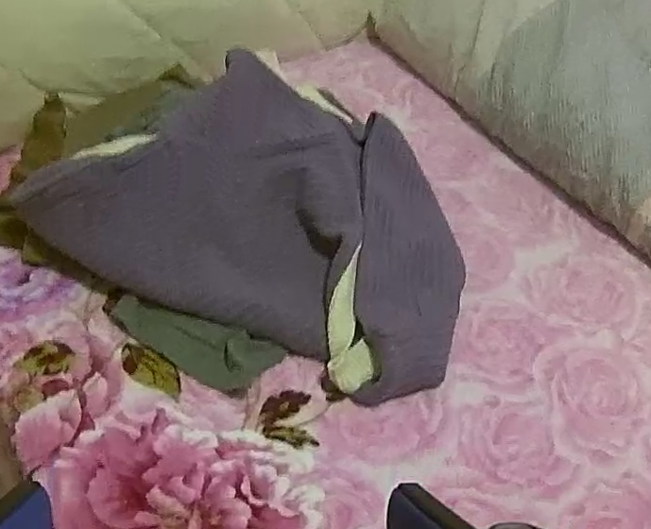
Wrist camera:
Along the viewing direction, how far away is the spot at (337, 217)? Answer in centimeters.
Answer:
The spot at (337, 217) sits about 72.0 cm away.
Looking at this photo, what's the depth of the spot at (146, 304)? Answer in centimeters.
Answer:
Roughly 67.1 cm from the viewpoint.
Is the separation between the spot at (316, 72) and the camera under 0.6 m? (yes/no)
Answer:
no
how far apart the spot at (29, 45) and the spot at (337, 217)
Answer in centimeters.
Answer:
Looks like 46.8 cm.
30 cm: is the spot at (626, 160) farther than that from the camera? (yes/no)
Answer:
yes
